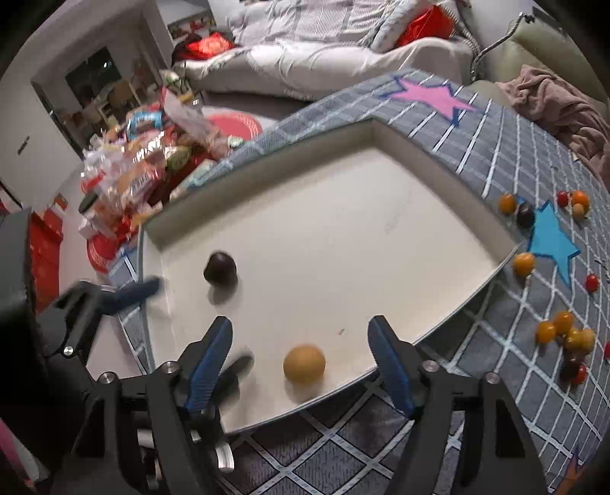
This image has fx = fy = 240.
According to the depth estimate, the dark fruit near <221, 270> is one hundred sixty-eight millimetres from the camera.
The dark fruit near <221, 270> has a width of twenty-five millimetres.
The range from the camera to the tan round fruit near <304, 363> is one hundred twenty-seven millimetres.
